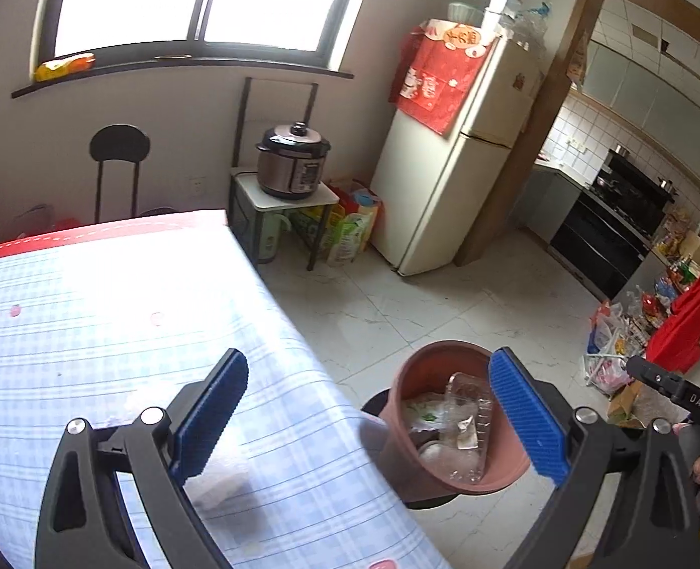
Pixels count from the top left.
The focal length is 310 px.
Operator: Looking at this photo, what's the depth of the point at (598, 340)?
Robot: 1.622 metres
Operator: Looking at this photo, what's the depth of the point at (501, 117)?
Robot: 1.168 metres
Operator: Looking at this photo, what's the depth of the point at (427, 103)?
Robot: 1.243 metres
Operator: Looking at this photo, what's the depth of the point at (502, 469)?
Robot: 0.378 metres
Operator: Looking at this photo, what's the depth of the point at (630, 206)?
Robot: 2.025 metres
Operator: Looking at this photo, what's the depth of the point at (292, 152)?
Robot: 1.037 metres
